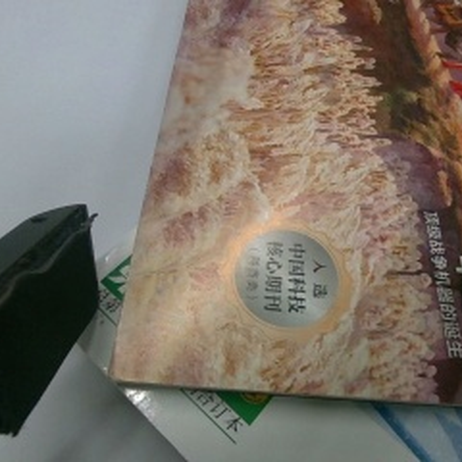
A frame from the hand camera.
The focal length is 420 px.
| the white magazine camera range | 3.5 inches |
| width across the silver sticker | 0.9 inches |
